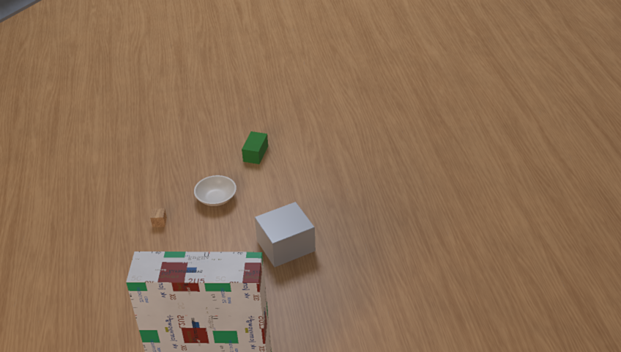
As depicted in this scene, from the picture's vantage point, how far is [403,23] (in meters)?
2.129

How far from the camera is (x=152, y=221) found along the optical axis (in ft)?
5.111

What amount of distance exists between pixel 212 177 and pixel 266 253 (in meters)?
0.234

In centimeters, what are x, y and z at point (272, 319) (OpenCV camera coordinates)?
(-6.7, 25.1, 138.7)

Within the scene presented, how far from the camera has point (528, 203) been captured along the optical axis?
5.218 feet

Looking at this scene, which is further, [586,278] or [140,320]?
[586,278]

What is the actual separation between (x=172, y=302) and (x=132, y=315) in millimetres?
360

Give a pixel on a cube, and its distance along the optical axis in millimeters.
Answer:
[158, 217], 1551 millimeters

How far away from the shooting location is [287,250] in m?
1.467

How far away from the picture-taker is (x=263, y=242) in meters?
1.487

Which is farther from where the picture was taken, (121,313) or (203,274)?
(121,313)

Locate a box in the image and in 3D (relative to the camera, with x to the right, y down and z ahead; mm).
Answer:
(285, 234), at (-46, 107, 1453)

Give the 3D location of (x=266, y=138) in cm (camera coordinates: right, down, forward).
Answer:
(-9.7, -8.1, 172.3)

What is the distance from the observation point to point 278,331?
136.8 cm

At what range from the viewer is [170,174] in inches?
66.42

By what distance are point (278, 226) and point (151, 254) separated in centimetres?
41.5

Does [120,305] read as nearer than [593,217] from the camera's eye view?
Yes

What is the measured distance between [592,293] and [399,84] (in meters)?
0.721

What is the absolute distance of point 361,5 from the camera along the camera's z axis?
2.206 meters
